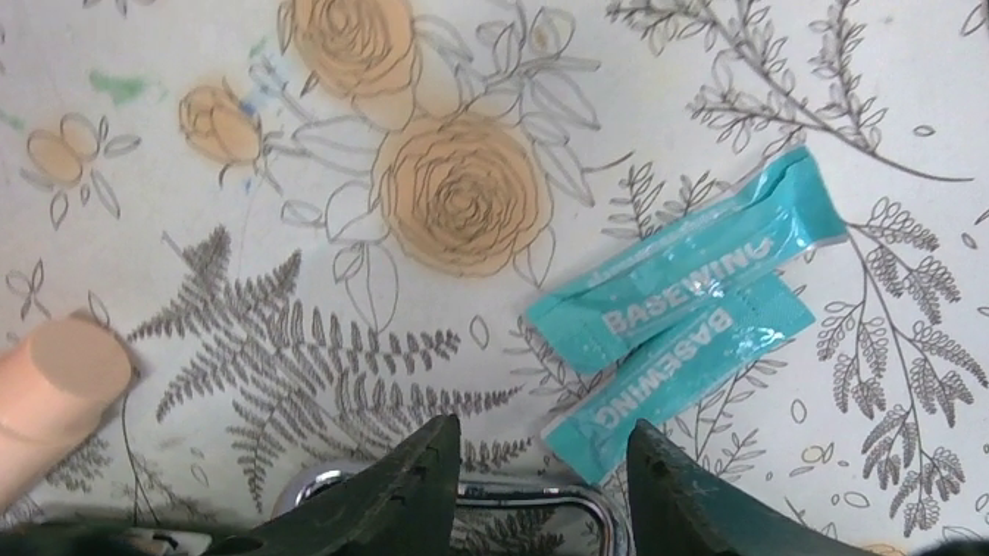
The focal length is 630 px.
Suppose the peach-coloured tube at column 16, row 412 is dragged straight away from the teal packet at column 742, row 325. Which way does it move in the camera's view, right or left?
left
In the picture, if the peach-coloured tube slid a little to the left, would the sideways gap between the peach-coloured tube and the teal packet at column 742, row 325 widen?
yes
